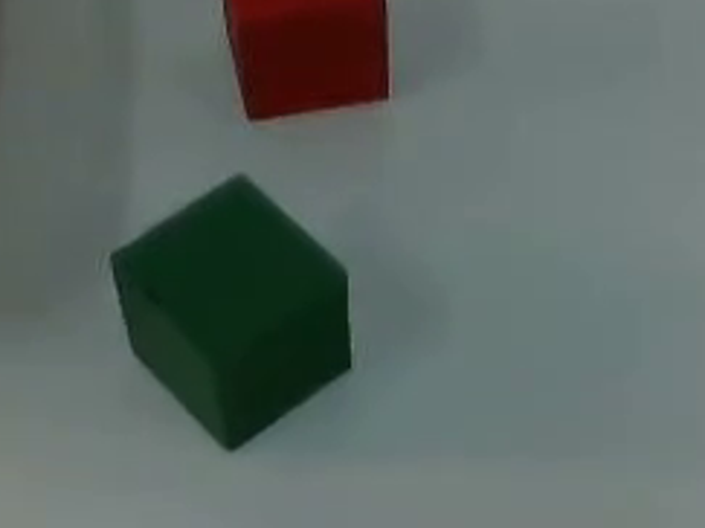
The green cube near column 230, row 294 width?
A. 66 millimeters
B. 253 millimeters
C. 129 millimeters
A.
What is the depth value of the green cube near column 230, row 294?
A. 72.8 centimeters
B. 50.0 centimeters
B.
